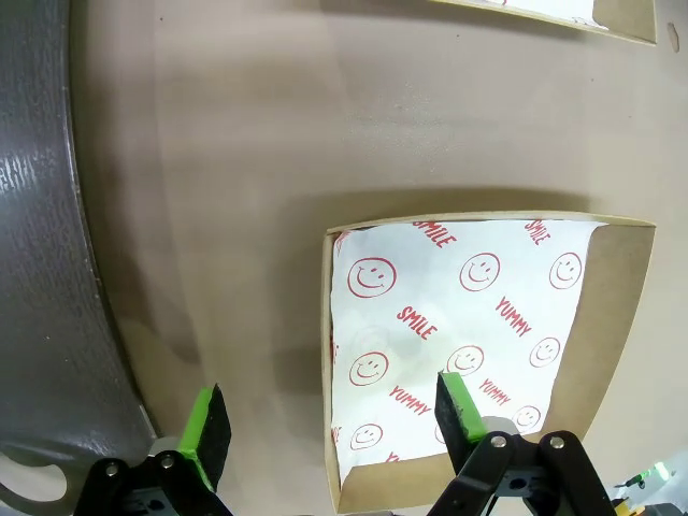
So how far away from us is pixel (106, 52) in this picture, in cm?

10.7

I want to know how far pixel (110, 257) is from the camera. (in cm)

13.6

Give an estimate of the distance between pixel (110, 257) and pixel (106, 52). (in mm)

79

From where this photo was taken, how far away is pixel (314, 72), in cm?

11.9

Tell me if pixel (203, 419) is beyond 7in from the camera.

no

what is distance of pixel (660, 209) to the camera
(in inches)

5.9

